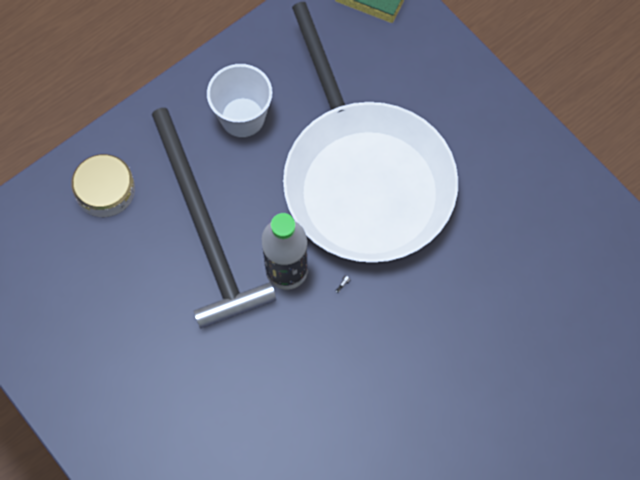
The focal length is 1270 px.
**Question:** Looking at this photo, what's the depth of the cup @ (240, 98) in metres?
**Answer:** The cup @ (240, 98) sits about 1.84 m away.

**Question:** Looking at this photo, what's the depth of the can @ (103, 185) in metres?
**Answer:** About 1.76 m.

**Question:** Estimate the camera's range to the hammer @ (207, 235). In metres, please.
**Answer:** 1.74 m or so.

